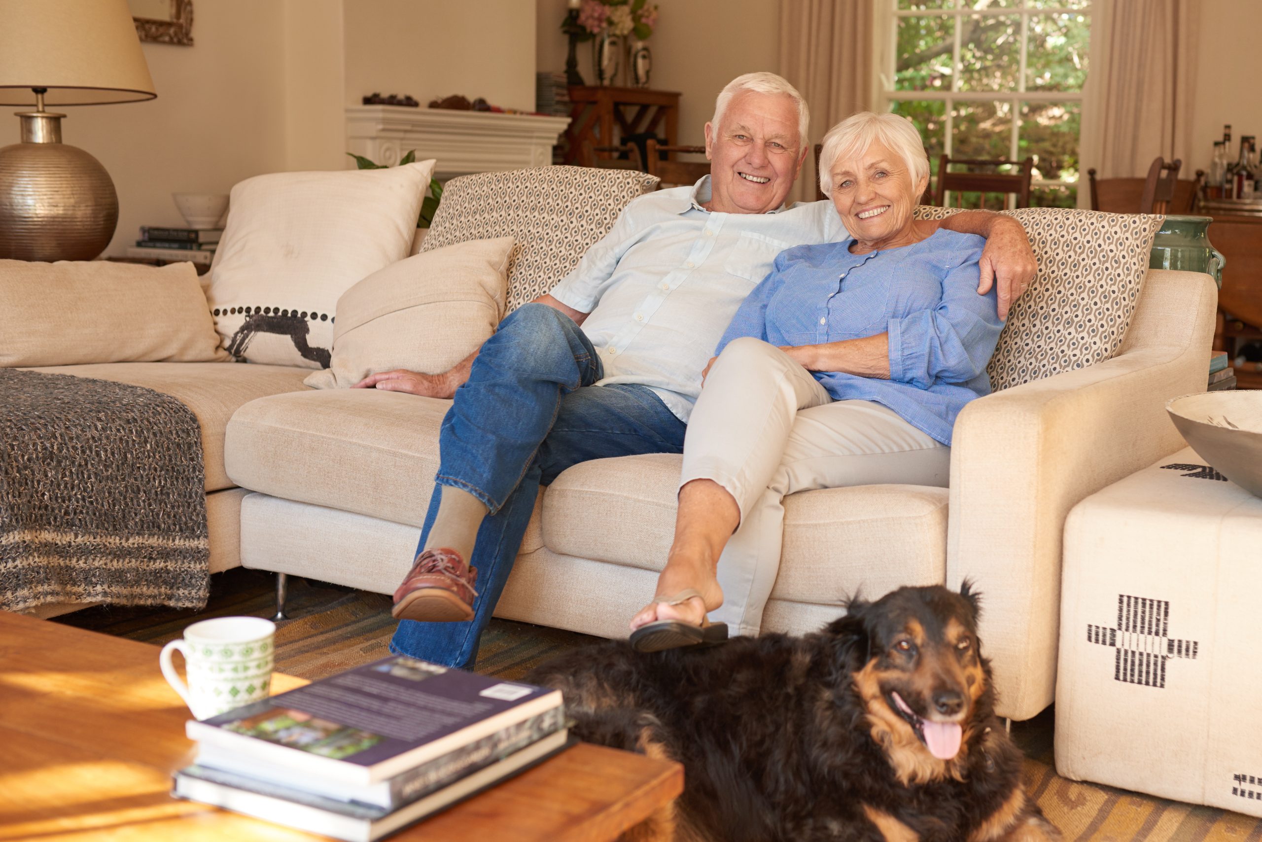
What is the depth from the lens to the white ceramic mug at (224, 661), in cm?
98.5
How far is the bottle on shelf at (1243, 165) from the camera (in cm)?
557.0
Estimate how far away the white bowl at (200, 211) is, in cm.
383.0
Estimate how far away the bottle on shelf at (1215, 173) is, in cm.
577.3
